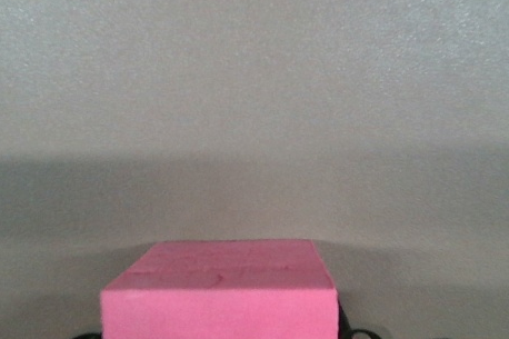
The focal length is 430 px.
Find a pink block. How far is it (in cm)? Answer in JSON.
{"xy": [211, 322], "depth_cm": 10.5}
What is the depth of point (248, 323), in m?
0.10
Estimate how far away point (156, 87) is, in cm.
16.1
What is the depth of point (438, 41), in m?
0.16
